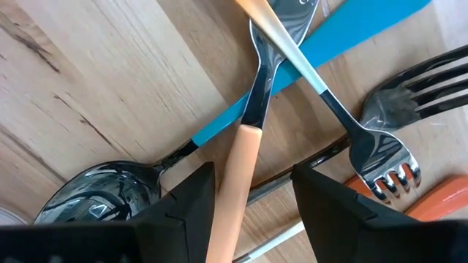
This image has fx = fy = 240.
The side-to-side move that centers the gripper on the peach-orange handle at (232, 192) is 1.3 cm to the left.
